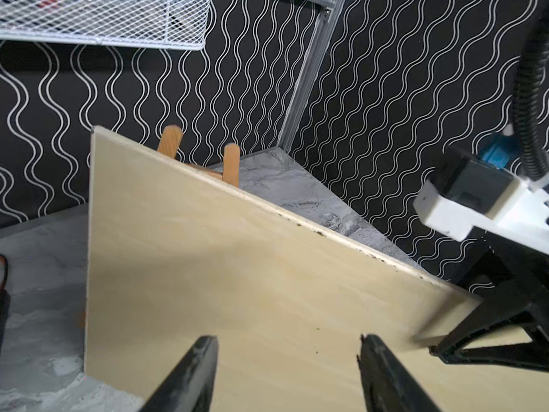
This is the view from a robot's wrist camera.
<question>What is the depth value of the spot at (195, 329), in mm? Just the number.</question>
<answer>248</answer>
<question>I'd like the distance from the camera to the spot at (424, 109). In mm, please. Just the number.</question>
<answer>593</answer>
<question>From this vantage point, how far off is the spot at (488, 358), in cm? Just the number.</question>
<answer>18.3</answer>
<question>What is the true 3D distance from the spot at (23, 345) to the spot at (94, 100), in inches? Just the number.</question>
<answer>12.6</answer>
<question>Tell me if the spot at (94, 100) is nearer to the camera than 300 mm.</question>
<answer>no</answer>
